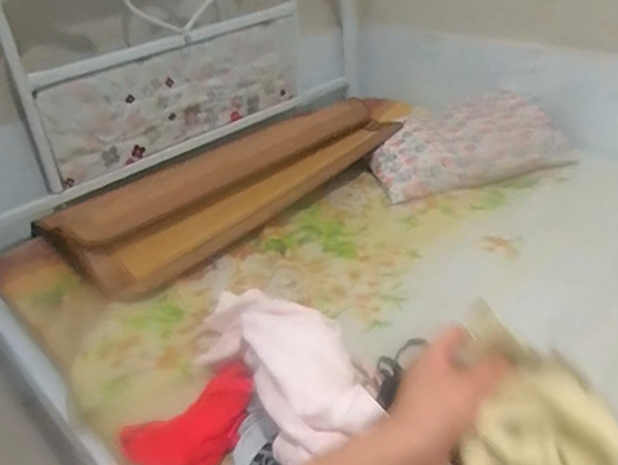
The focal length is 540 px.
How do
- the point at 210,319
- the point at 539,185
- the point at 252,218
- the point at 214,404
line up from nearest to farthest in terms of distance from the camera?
1. the point at 214,404
2. the point at 210,319
3. the point at 252,218
4. the point at 539,185

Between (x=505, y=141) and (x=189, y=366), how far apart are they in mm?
887

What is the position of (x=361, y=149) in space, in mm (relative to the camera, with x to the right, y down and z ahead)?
(126, -201, 1310)

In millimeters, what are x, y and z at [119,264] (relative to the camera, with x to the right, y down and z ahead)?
(-352, 60, 1007)

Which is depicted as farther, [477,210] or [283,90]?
[283,90]

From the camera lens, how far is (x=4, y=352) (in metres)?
1.205

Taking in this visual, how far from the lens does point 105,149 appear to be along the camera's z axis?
1.200m

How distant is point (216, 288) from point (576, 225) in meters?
0.728

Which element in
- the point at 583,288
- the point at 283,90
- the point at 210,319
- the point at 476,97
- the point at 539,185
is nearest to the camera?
the point at 210,319

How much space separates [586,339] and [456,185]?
485mm

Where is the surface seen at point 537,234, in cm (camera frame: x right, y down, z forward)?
(45.5, 0.5, 107.6)

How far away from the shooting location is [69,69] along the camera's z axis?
108.3 cm

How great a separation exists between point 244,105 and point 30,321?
0.763 meters

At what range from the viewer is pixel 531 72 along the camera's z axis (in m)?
1.392

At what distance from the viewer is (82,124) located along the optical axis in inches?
44.98

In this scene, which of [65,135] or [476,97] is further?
[476,97]

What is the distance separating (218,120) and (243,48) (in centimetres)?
19.2

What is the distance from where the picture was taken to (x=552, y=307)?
35.16 inches

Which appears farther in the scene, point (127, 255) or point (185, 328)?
point (127, 255)

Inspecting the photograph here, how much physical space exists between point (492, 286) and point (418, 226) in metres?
0.225

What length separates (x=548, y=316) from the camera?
0.876 metres

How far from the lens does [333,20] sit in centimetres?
160.0

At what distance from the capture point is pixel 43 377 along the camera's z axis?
1239 mm
